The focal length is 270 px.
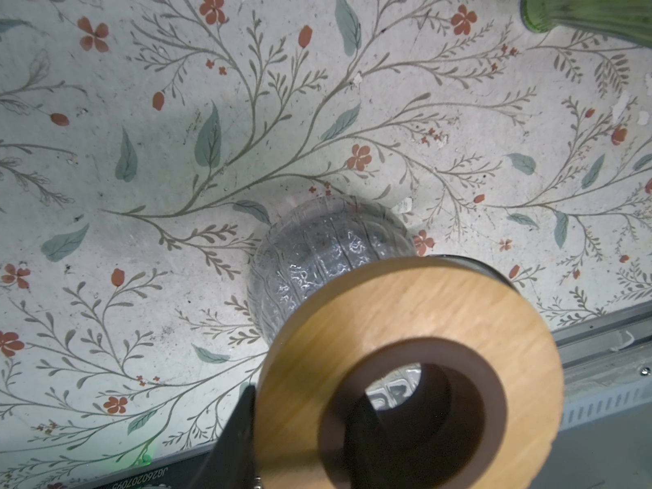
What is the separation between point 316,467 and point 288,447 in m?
0.01

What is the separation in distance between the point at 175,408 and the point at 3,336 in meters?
0.12

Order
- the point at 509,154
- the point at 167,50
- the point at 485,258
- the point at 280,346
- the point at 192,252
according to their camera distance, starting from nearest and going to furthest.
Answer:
1. the point at 280,346
2. the point at 167,50
3. the point at 192,252
4. the point at 509,154
5. the point at 485,258

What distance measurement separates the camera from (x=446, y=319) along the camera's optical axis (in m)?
0.08

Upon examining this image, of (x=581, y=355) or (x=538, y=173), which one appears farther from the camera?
(x=581, y=355)

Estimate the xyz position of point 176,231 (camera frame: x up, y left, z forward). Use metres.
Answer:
(0.007, 0.092, 0.160)

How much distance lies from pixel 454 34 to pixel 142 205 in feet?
0.66

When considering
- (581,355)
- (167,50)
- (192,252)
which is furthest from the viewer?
(581,355)

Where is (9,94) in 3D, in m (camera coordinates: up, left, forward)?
(0.069, 0.155, 0.120)

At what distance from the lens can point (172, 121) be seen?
14.1cm

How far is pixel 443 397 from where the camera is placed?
0.10 meters

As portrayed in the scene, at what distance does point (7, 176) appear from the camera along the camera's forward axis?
0.13 meters

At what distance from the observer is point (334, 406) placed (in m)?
0.08

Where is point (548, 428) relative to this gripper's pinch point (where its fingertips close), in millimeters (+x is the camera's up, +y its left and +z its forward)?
(-5, -82, 3)

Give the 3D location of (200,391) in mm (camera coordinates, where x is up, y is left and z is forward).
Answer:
(-104, 95, 199)

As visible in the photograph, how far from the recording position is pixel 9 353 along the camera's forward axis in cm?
15.7

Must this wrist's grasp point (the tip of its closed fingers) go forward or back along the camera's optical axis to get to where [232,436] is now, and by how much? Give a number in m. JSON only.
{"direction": "back", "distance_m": 0.024}

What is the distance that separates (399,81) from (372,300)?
0.14 m

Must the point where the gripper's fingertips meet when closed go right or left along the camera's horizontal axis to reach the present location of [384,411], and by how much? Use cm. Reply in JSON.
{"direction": "right", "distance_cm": 3.3}

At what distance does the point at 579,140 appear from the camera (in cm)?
20.7

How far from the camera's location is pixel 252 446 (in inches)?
3.11

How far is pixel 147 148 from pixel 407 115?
15.2cm

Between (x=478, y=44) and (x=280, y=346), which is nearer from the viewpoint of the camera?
(x=280, y=346)

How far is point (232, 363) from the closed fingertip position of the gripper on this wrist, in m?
0.12

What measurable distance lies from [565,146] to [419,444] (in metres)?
0.21

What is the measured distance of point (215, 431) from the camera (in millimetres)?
214

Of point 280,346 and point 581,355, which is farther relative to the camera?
point 581,355
